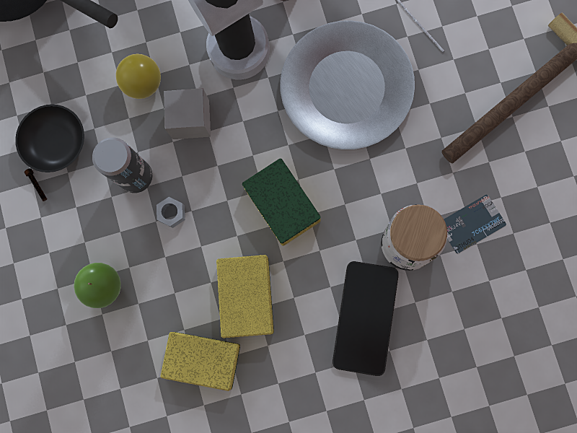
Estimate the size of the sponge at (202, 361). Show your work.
True span ~ 10.4 cm
Opposite edges: (165, 354), (236, 368)
Span in the image = sqrt((236 - 165)**2 + (368 - 354)**2) = 72 px
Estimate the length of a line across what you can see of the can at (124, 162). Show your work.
True span ~ 5.0 cm
Opposite edges: (110, 179), (134, 151)
Span in the image = sqrt((134 - 110)**2 + (179 - 151)**2) = 37 px
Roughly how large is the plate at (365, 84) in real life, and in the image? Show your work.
True span ~ 20.1 cm
Opposite edges: (280, 84), (414, 84)
Span in the image = 414 - 280 = 134 px
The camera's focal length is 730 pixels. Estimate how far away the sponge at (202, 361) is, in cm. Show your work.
Depth = focal length * true span / span in the image = 730 * 10.4 / 72 = 105.4 cm
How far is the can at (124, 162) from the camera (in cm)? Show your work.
Depth = focal length * true span / span in the image = 730 * 5.0 / 37 = 98.6 cm
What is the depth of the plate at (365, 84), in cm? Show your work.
Depth = focal length * true span / span in the image = 730 * 20.1 / 134 = 109.5 cm
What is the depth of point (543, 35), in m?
1.117
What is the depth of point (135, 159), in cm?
101.0
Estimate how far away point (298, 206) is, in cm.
105.7
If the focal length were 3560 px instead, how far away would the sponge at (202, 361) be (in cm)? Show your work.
Depth = focal length * true span / span in the image = 3560 * 10.4 / 72 = 514.2 cm
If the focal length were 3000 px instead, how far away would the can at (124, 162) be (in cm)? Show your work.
Depth = focal length * true span / span in the image = 3000 * 5.0 / 37 = 405.4 cm
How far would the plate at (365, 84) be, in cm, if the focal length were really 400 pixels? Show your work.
Depth = focal length * true span / span in the image = 400 * 20.1 / 134 = 60.0 cm
